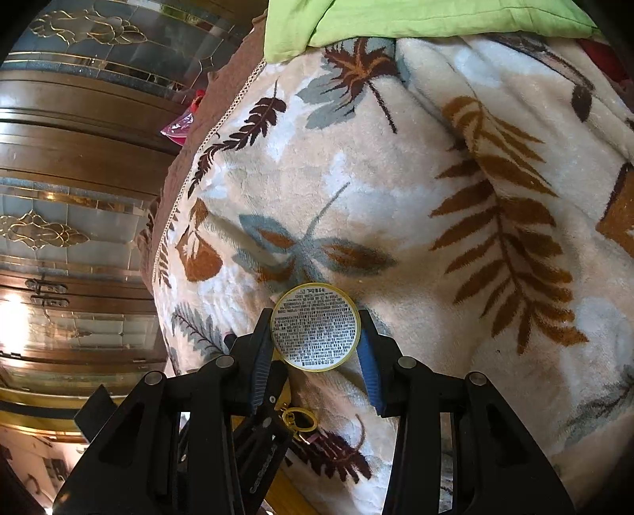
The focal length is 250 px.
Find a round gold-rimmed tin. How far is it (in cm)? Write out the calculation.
Position in the image: (315, 326)
Endpoints: (301, 284), (330, 369)
Size in pixels = sqrt((330 - 301)^2 + (369 - 284)^2) = 90 px
True size: about 4.1 cm
Distance from the camera = focal length * true size / size in pixels = 250 * 4.1 / 90 = 11.4 cm
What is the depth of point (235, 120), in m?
0.28
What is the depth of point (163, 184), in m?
0.81
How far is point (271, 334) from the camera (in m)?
0.11
